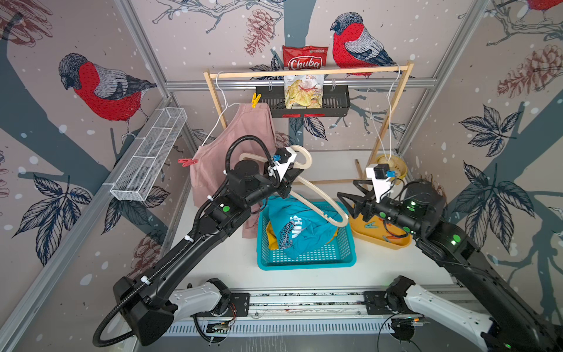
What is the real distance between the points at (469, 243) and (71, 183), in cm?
95.8
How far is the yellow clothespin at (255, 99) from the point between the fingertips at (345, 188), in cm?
45.5
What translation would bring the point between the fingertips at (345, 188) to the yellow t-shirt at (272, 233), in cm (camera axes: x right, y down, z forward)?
-23.2, 20.3, 24.3
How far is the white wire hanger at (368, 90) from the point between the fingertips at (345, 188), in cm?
63.0
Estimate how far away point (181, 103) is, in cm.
103.8
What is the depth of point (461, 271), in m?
0.418
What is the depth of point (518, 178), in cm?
64.5
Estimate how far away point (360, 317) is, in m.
0.728
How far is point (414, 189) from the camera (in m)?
0.455
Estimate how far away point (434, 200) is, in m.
0.428
